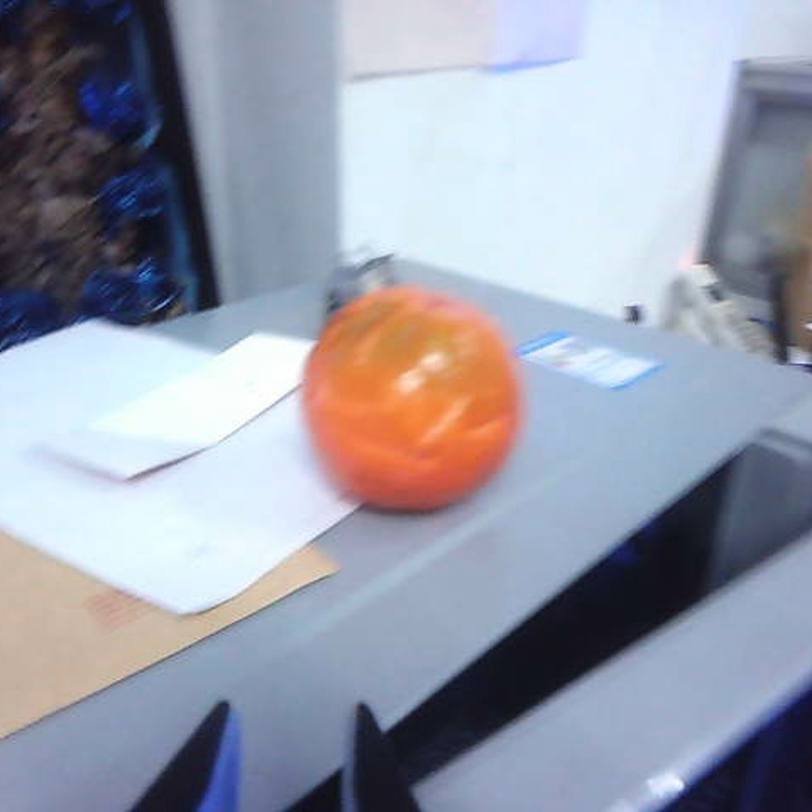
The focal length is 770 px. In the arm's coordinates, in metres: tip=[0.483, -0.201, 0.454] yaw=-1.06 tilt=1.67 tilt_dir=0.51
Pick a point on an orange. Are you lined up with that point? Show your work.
Orange: at (408, 398)
Where the gripper would land if lowered vertically: below the picture
Error right in the picture ≈ 0.019 m
Error up in the picture ≈ 0.140 m
Picture right, in the arm's axes = (cos(yaw), sin(yaw)) = (cos(-1.06), sin(-1.06)) = (0.489, -0.872)
Picture up, in the arm's axes = (-sin(yaw), cos(yaw)) = (0.872, 0.489)
Move = error right × picture right + error up × picture up = 0.019 × (0.489, -0.872) + 0.140 × (0.872, 0.489) = (0.131, 0.052) m
Goal = tip + move = (0.483, -0.201) + (0.131, 0.052) = (0.614, -0.149) m
Length of the move = √(0.131² + 0.052²) = 0.141 m
Lined up (within 0.02 m)? 0.141 ≥ 0.02, so no
